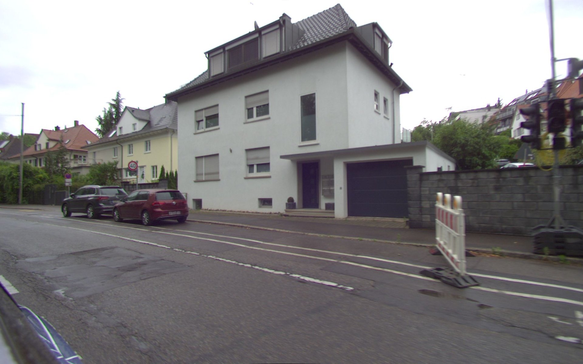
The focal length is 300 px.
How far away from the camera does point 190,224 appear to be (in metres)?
12.5

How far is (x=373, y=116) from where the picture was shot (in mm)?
15591

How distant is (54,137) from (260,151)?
51298 mm

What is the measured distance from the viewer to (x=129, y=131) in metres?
36.9

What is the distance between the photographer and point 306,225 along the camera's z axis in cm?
1102

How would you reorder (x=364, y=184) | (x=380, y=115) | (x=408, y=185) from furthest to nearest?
(x=380, y=115) → (x=364, y=184) → (x=408, y=185)

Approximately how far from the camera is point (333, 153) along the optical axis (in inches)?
508

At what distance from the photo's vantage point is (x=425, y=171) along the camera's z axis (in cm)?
912

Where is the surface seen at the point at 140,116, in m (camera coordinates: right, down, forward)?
(-18.09, -7.81, 37.39)

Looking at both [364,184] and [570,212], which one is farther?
[364,184]

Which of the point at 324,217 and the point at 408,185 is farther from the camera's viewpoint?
the point at 324,217

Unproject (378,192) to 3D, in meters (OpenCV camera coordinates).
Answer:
(3.53, 0.42, 11.75)

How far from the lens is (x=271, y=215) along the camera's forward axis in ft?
48.3

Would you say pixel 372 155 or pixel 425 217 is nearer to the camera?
pixel 425 217

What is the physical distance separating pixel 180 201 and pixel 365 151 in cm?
768

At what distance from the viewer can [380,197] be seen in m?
11.7

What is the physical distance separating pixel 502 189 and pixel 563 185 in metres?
1.17

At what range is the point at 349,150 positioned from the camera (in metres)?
11.8

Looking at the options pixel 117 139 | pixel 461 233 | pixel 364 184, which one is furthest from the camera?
pixel 117 139

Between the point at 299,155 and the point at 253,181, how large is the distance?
3.89m

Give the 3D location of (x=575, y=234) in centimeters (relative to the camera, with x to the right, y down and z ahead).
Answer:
(525, 94, 550)

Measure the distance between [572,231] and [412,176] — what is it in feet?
18.1

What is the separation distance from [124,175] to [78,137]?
19.5 meters
